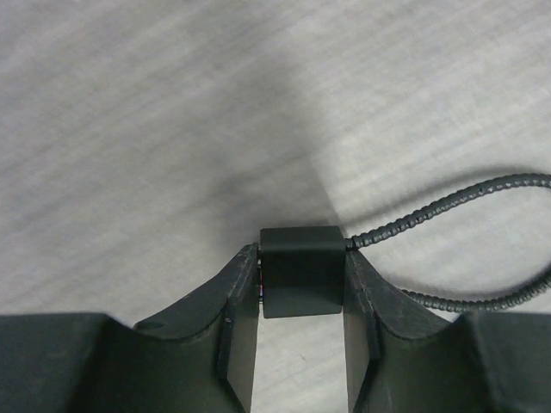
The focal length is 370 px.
camera proximity pixel 490,243 vs pixel 185,58: pixel 185,58
depth reading for pixel 21,100 (mm): 136
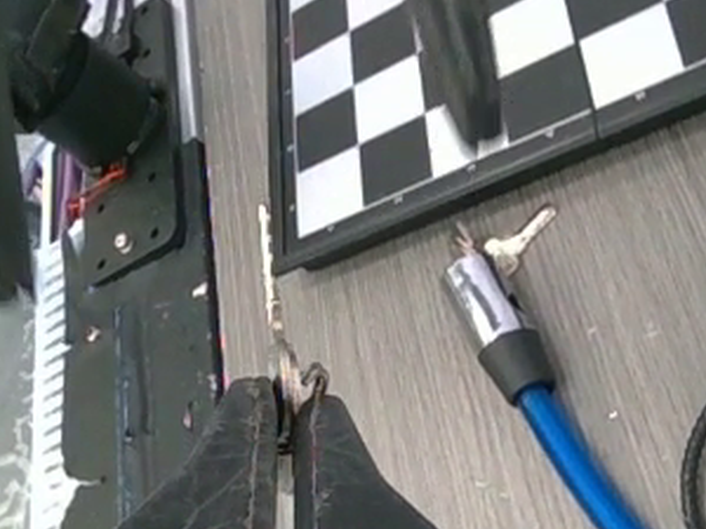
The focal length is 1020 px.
camera proximity pixel 368,95 vs pixel 690,450: pixel 690,450
depth reading for pixel 292,1 (mm): 545
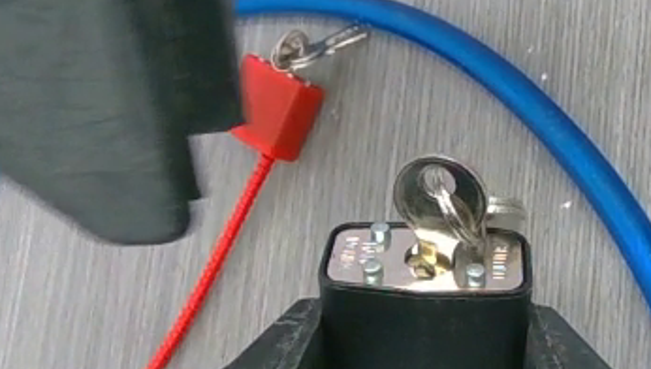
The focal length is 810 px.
camera proximity pixel 467,217 vs pixel 409,64: pixel 467,217
depth reading for pixel 192,89 (mm): 138
